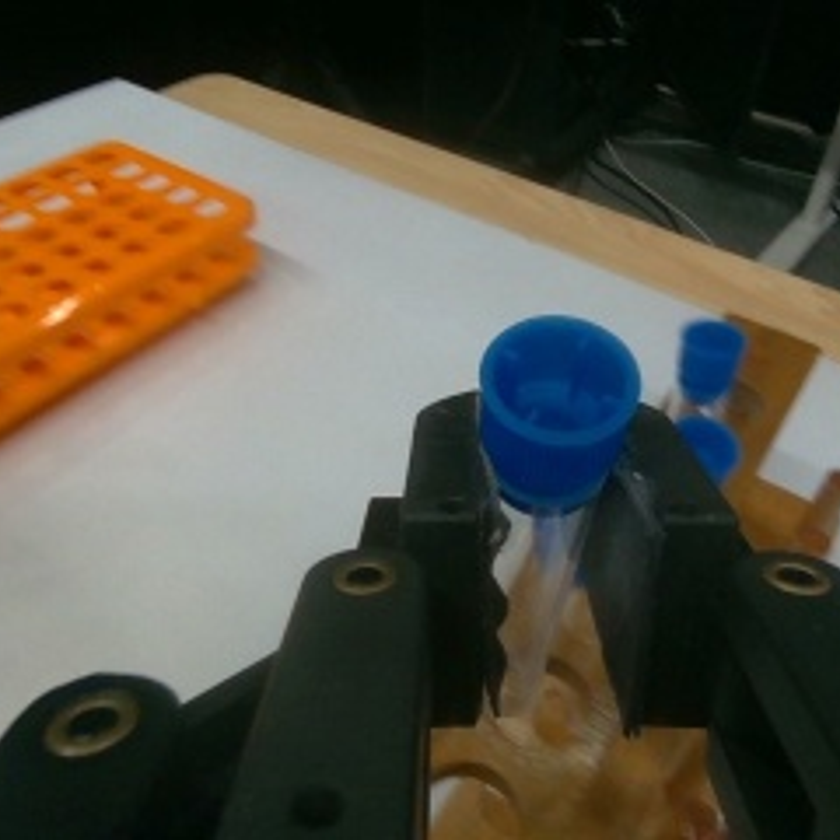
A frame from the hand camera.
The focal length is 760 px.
Question: Which half of the photo, left or right, would you crop off to keep the blue cap at (712, 351)?
Answer: left

Question: Moving the blue cap at (712, 351) which way, right or left, would make it less off-centre in the picture?
Answer: left

